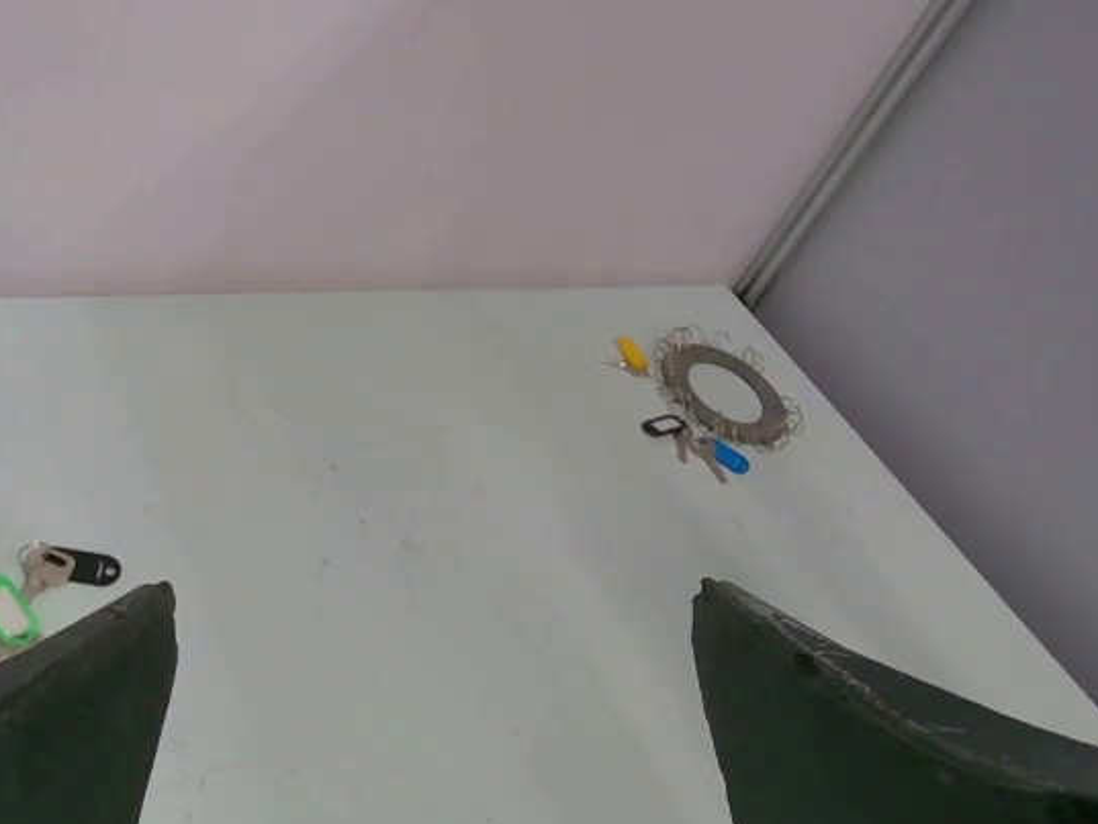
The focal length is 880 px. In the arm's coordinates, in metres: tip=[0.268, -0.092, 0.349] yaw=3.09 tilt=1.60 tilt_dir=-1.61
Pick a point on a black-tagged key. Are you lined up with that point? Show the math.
Black-tagged key: at (97, 571)
Spot straight below the gripper: below the picture
Error right in the picture ~ -0.103 m
Error up in the picture ~ 0.229 m
Picture right, in the arm's axes = (cos(yaw), sin(yaw)) = (cos(3.09), sin(3.09)) = (-0.999, 0.052)
Picture up, in the arm's axes = (-sin(yaw), cos(yaw)) = (-0.052, -0.999)
Move = error right * picture right + error up * picture up = -0.103 * (-0.999, 0.052) + 0.229 * (-0.052, -0.999) = (0.091, -0.234) m
New position = tip + move = (0.268, -0.092) + (0.091, -0.234) = (0.359, -0.326) m
Distance to move = sqrt(0.091**2 + (-0.234)**2) = 0.251 m
Lined up (within 0.02 m)? 0.251 >= 0.02, so no
